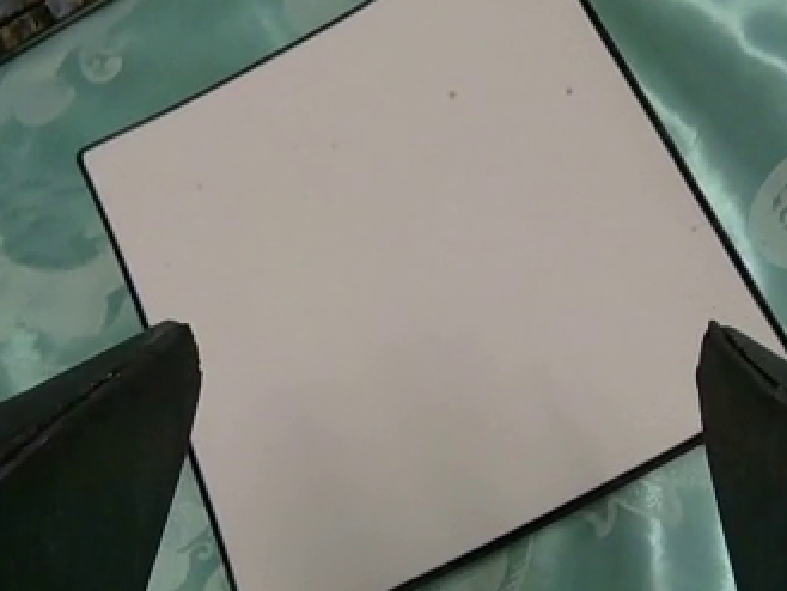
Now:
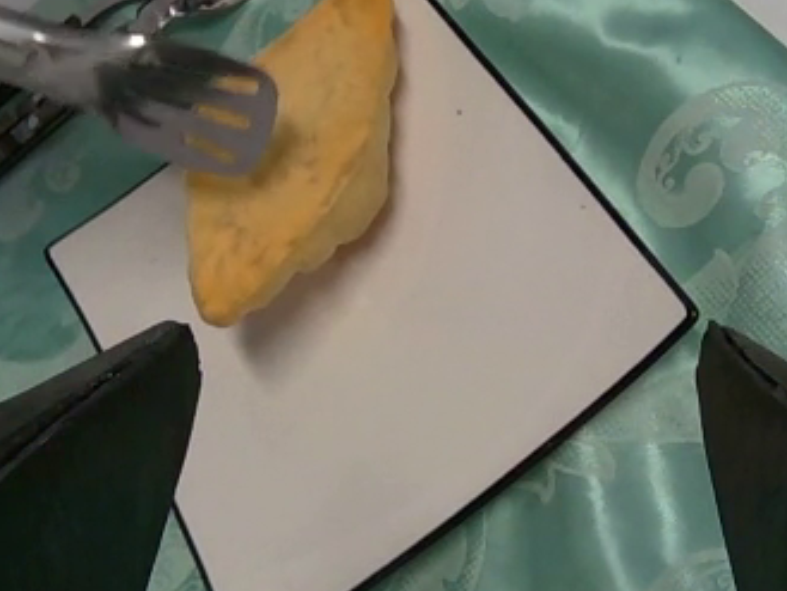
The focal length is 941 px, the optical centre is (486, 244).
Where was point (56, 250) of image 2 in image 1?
[89, 156]
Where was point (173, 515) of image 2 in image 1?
[188, 469]
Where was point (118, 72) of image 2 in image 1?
moved
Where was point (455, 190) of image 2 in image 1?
[553, 179]
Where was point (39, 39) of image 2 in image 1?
moved
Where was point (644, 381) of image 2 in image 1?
hidden
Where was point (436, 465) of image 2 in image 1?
[490, 478]
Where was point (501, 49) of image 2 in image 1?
[624, 27]
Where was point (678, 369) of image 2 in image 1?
hidden
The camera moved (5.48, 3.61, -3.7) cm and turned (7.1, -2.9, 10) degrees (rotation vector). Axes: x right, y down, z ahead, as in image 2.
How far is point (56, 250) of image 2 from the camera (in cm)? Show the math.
Same point in image 1: (89, 156)
Lens distortion: small
With the camera's turn undone = (89, 156) rotated by (-7.1, 2.9, -10) degrees = (145, 338)
Disparity in x = 145 - 56 = 89 px
Pixels from centre = 145 - 486 = -341 px
Depth = (focal length × move right - pixels from centre × move ahead) / disparity = (941 × 5.48 - (-341) × (-3.7)) / 89 = (5156.68 - 1261.7) / 89 = 3894.98 / 89 = 43.8 cm
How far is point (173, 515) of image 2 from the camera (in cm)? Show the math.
Same point in image 1: (188, 469)
Lens distortion: small
With the camera's turn undone = (188, 469) rotated by (-7.1, 2.9, -10) degrees = (283, 639)
Disparity in y = 639 - 515 = 124 px
Pixels from centre = 639 - 244 = 395 px
Depth = (focal length × move down - pixels from centre × move ahead) / disparity = (941 × 3.61 - 395 × (-3.7)) / 124 = (3397.01 - (-1461.5)) / 124 = 4858.51 / 124 = 39.2 cm
